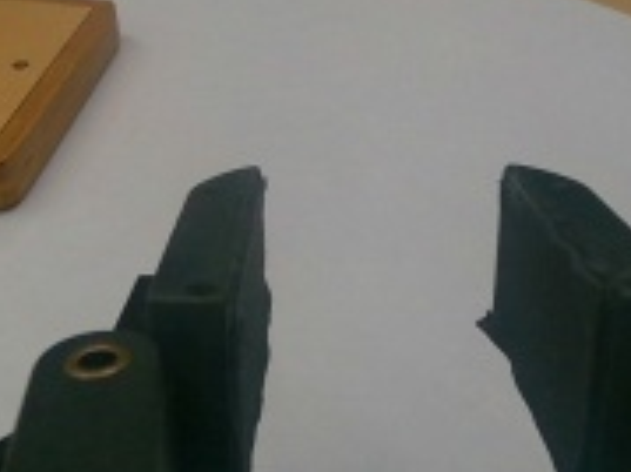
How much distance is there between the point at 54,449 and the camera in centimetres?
5.9

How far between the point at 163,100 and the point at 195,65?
29 millimetres

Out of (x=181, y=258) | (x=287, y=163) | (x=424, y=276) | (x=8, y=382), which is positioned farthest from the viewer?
(x=287, y=163)

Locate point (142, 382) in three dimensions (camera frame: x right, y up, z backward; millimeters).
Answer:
(-15, -12, -66)

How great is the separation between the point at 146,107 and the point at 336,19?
0.370 ft

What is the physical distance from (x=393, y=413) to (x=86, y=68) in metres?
0.19

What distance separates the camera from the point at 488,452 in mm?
208

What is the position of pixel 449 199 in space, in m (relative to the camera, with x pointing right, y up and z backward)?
(0.049, 0.014, -0.279)

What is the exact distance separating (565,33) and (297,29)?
133 millimetres

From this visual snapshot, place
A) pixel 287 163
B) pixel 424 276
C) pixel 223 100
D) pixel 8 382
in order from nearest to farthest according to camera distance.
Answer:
pixel 8 382 → pixel 424 276 → pixel 287 163 → pixel 223 100

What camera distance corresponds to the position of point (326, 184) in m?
0.28

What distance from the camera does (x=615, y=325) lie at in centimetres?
7.3

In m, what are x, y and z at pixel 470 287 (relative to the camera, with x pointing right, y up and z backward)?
(0.050, -0.016, -0.250)

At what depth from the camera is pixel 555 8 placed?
1.278 feet

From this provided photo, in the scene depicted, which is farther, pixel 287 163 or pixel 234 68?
pixel 234 68

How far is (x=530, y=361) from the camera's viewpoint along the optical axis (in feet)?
0.30

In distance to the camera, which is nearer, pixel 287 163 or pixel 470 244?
pixel 470 244

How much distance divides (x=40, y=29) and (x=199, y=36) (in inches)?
2.85

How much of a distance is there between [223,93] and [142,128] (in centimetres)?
4.0

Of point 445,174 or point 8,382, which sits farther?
point 445,174

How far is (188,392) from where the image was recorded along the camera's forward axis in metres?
0.07

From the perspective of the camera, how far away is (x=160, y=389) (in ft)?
0.22

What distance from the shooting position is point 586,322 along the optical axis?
0.07 m
